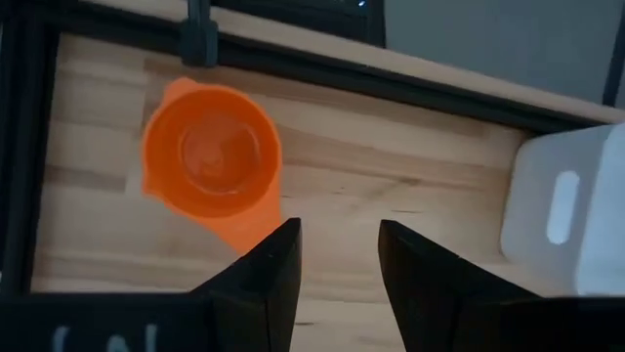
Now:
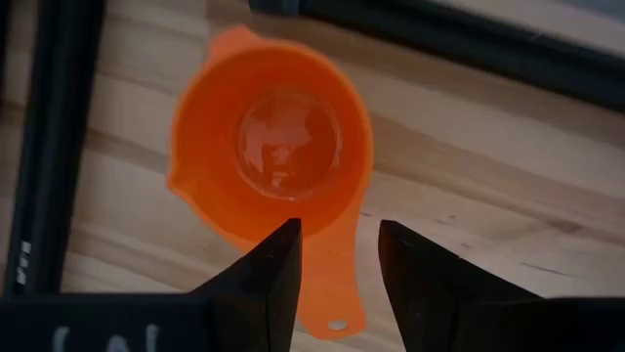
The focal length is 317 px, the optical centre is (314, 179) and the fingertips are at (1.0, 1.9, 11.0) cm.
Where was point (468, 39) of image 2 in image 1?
[328, 72]
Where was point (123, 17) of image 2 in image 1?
[71, 73]
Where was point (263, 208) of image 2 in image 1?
[208, 203]
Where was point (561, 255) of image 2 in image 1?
[412, 200]
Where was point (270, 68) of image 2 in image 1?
[204, 103]
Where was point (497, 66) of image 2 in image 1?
[348, 87]
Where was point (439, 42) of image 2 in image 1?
[311, 75]
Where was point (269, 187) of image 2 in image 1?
[209, 186]
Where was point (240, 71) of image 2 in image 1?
[183, 107]
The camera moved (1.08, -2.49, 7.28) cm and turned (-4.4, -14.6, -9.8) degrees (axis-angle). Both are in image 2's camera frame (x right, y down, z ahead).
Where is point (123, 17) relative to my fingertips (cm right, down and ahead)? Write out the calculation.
Same point in image 1: (71, 73)
Lens distortion: small
With the camera's turn undone = (71, 73) rotated by (4.4, 14.6, 9.8) degrees = (195, 32)
Shift in x = 195 - 123 = 72 px
Pixels from centre = 195 - 314 = -119 px
Depth = (focal length · move right - pixels from centre · move ahead) / shift = (317 · 1.08 - (-119) · 7.28) / 72 = (342.36 - (-866.32)) / 72 = 1208.68 / 72 = 16.8 cm
Right of the camera ≈ -10.3 cm
Down from the camera ≈ -8.7 cm
Offset = (right, down, depth) - fingertips = (-10.3, -8.7, 16.8) - (1.0, 1.9, 11.0) = (-11.3, -10.6, 5.8) cm
Between the fingers? no
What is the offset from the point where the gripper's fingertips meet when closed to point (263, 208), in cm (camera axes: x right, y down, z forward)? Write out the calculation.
Same point in image 1: (208, 203)
Lens distortion: small
With the camera's turn undone = (208, 203) rotated by (4.4, 14.6, 9.8) degrees = (292, 167)
Shift in y = 167 - 208 = -41 px
Pixels from centre = 167 - 179 = -12 px
Depth = (focal length · move down - pixels from centre · move ahead) / shift = (317 · (-2.49) - (-12) · 7.28) / (-41) = (-789.33 - (-87.36)) / (-41) = -701.97 / (-41) = 17.1 cm
Right of the camera = (x - centre x) · depth / focal length = (263 - 314) · 17.1 / 317 = -2.8 cm
Down from the camera = (y - centre y) · depth / focal length = (208 - 179) · 17.1 / 317 = 1.6 cm
Offset = (right, down, depth) - fingertips = (-2.8, 1.6, 17.1) - (1.0, 1.9, 11.0) = (-3.8, -0.3, 6.1) cm
Between the fingers? no
